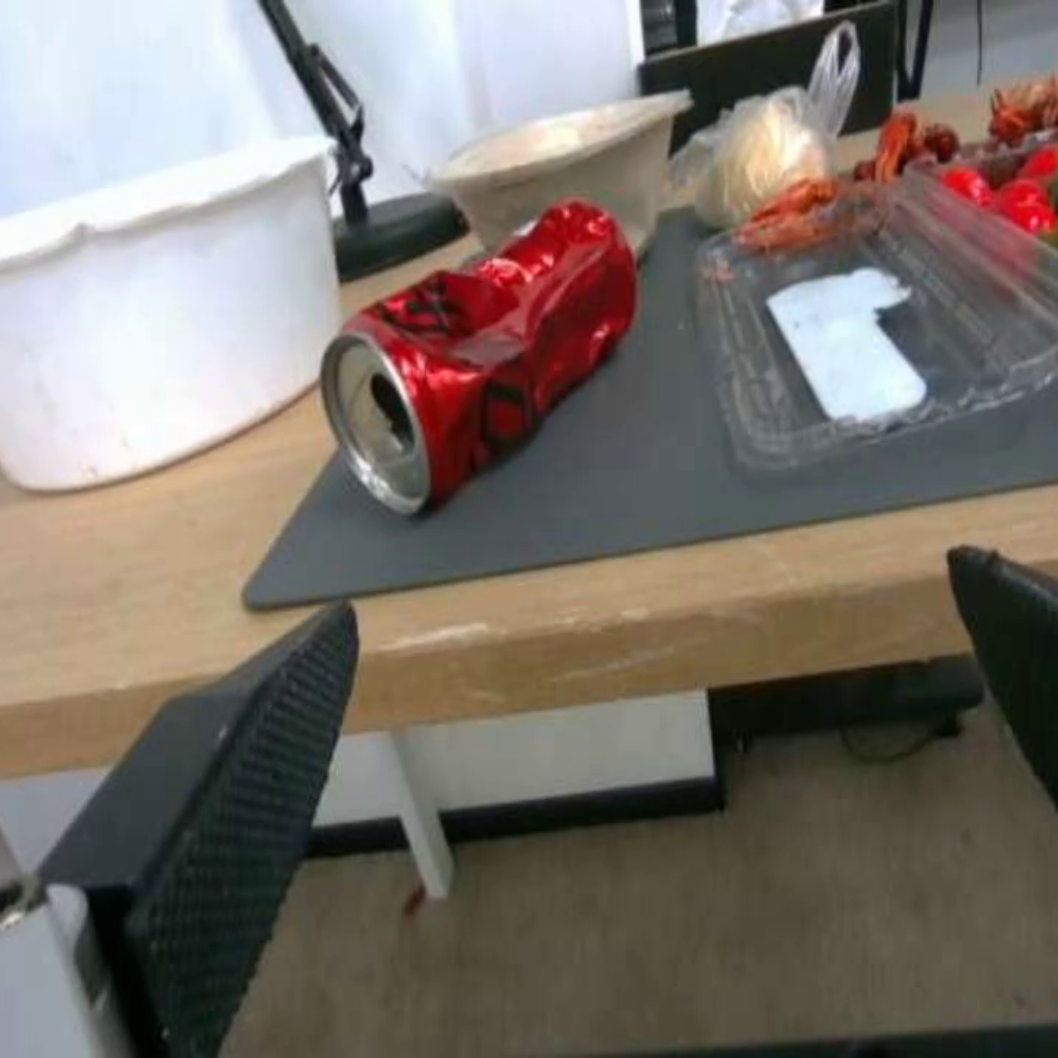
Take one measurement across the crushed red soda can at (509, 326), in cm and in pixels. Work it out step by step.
Physical size ≈ 13.9 cm
Edges: (345, 450), (628, 238)
Size in pixels = √((628 - 345)² + (450 - 238)²) = 354 px
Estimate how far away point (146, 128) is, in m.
0.778
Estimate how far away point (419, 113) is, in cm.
76.3
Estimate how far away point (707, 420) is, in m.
0.277
